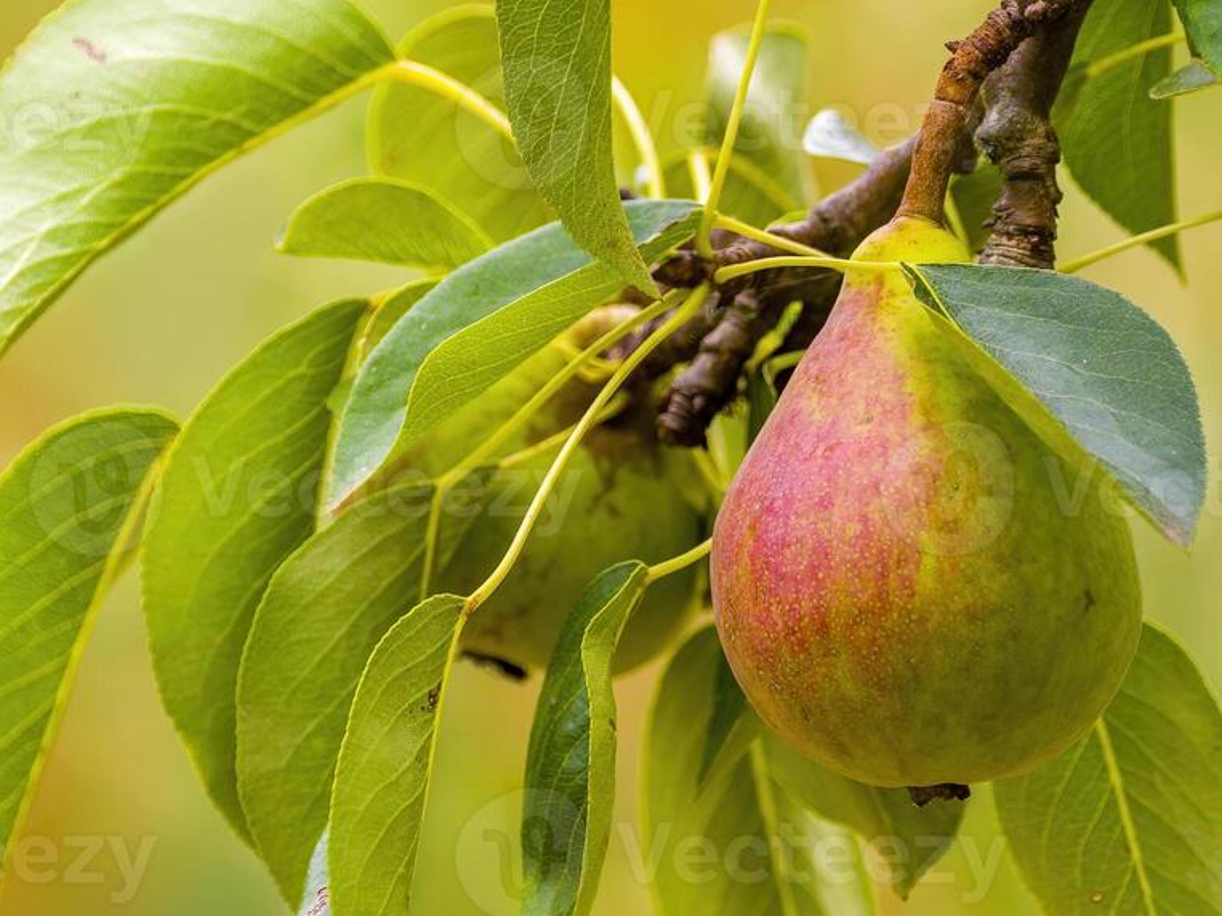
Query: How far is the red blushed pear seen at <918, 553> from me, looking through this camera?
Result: About 37.2 centimeters.
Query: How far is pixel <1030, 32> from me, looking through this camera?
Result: About 41.3 centimeters.
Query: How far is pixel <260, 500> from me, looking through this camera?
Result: About 48.2 centimeters.
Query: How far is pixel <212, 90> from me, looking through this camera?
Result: About 48.7 centimeters.
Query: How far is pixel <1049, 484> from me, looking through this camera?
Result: About 38.0 centimeters.
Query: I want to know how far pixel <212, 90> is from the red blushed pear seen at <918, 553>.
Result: ~17.3 centimeters
